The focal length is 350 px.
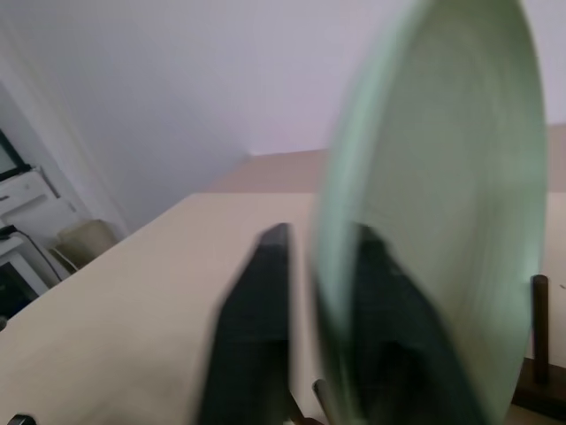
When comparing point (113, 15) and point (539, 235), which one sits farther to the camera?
point (113, 15)

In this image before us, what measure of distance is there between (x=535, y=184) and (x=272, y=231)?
16.6 cm

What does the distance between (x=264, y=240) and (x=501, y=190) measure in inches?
6.12

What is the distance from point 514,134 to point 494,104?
0.024 m

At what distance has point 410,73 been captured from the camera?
0.122 metres

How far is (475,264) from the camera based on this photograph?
0.181m

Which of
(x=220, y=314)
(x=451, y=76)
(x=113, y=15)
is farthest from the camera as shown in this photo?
(x=113, y=15)

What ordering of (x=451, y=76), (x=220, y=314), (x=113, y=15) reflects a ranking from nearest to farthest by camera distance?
(x=220, y=314), (x=451, y=76), (x=113, y=15)

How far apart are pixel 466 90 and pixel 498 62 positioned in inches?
0.74

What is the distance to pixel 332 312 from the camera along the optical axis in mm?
69

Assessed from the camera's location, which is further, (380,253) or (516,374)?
(516,374)

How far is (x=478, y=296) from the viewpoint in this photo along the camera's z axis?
0.596 ft

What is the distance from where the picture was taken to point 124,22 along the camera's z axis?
87.9 cm

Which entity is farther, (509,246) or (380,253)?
(509,246)

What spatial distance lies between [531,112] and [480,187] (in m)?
0.041

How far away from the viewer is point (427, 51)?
0.402ft

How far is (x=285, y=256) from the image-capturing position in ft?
0.240

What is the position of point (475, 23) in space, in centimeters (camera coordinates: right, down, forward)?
(7.4, -7.1, 13.0)

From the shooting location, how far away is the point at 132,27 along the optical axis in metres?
0.875

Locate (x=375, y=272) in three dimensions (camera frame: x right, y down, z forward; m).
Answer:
(0.019, 0.012, 0.069)

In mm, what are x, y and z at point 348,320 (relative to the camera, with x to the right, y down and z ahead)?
(14, 21, 68)

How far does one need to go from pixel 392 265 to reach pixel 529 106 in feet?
0.482

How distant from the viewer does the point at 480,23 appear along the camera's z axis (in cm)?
13.1
